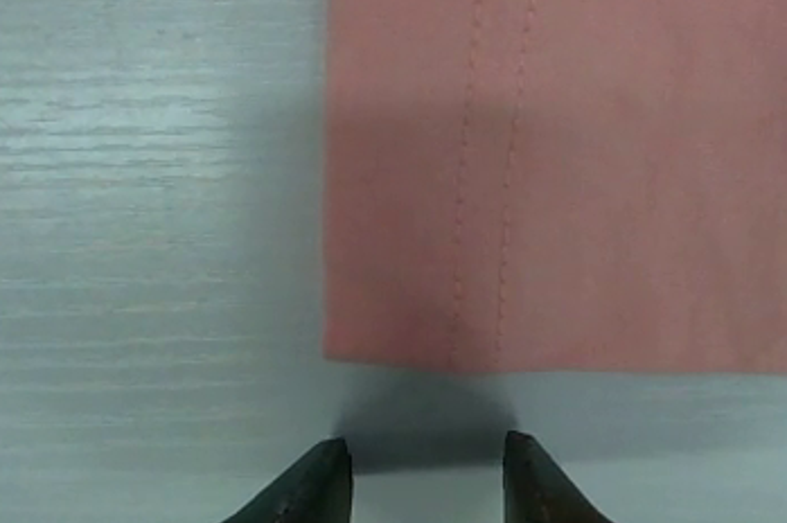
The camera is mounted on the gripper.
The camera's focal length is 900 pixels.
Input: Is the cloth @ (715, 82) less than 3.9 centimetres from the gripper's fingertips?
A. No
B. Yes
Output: A.
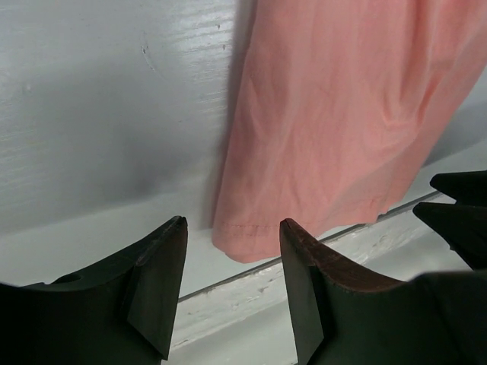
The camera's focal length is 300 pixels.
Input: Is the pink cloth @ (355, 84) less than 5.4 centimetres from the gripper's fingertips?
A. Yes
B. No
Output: B.
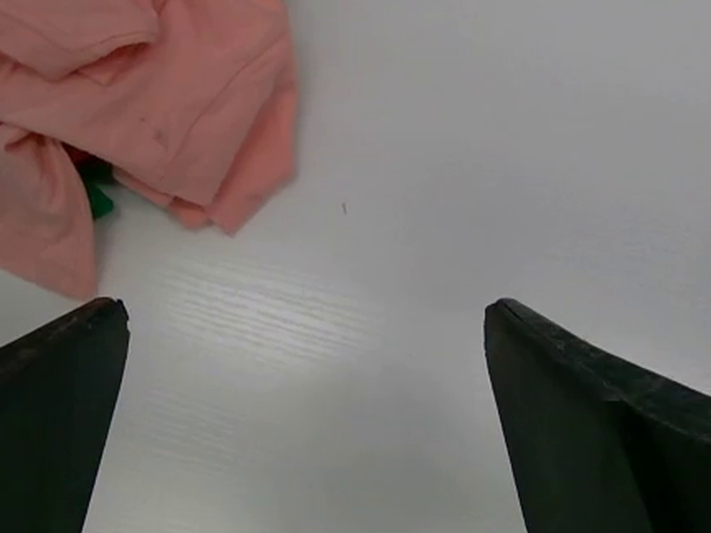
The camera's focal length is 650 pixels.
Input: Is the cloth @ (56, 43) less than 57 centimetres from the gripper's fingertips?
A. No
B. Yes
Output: B.
